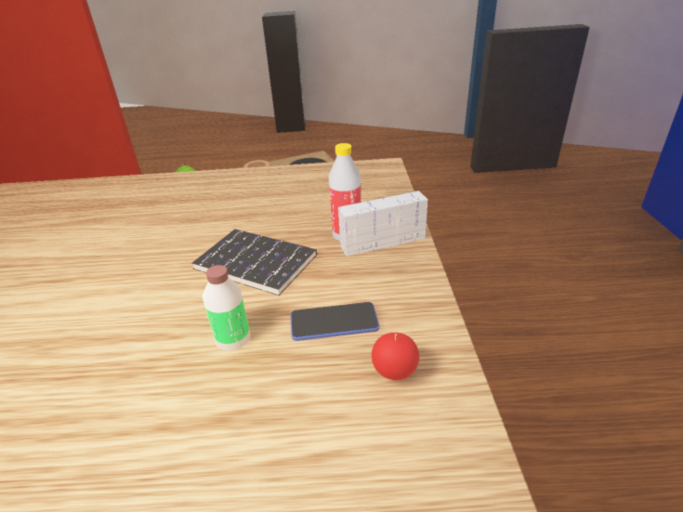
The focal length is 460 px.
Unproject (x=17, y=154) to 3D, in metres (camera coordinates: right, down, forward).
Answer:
(-1.317, -0.411, 1.844)

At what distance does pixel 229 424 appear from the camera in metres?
0.608

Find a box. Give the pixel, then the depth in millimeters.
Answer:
[382,223], 898 millimeters

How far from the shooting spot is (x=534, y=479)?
56.35 inches

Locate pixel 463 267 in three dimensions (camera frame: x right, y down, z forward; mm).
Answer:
(611, 56, 2334)

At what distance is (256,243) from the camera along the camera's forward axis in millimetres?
941

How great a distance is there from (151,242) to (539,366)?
1.490m

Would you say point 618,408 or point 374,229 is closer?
point 374,229

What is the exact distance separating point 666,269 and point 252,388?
2317 mm

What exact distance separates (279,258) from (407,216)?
0.264 metres

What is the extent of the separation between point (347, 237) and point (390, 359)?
0.324 m

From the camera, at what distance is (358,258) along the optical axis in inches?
35.69

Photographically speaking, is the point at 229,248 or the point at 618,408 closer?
the point at 229,248

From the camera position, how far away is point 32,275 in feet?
2.983

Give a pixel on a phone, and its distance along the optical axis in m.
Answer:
(334, 321), 0.751 m

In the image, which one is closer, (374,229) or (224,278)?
(224,278)

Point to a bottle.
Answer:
[226, 309]

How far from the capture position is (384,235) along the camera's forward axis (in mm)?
916

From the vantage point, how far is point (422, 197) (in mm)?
908

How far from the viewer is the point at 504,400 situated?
167.3cm
